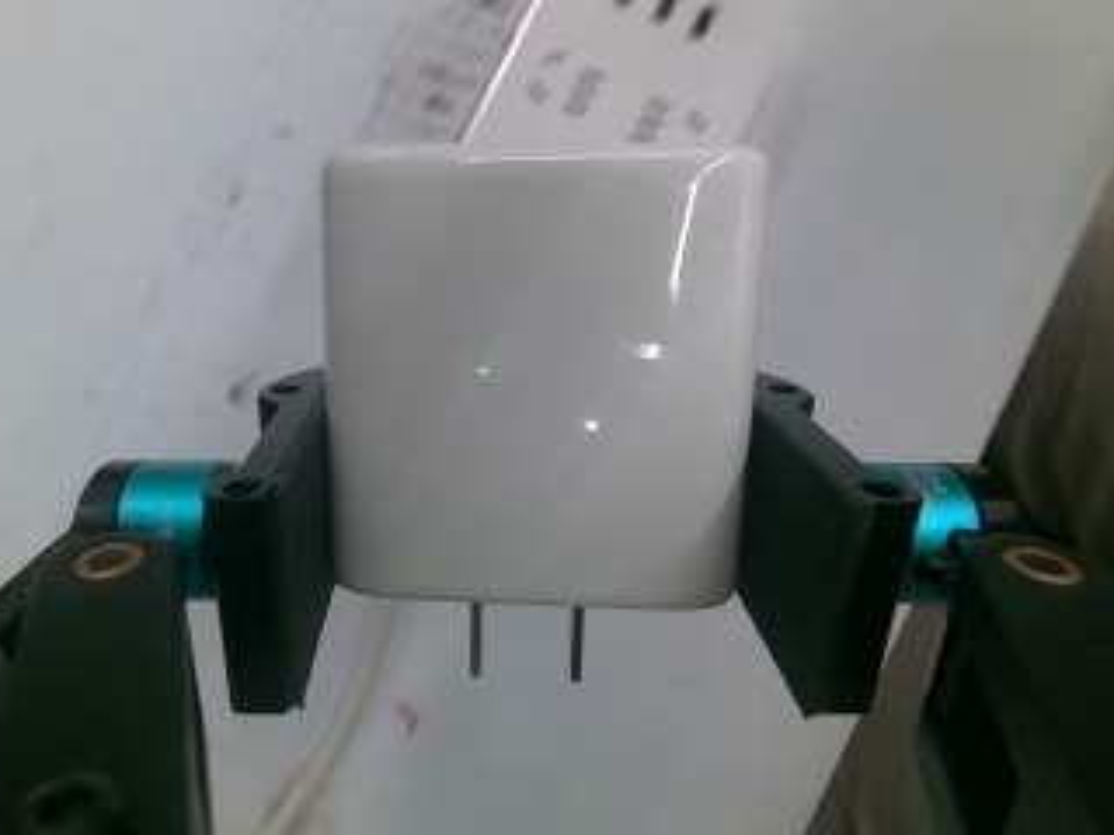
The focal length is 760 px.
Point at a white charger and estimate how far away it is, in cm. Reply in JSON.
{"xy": [544, 273], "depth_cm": 8.7}
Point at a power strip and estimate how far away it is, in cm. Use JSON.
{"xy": [624, 71], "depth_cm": 26.1}
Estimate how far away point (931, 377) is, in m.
0.278
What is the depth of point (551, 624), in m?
0.279
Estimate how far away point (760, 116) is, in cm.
28.7
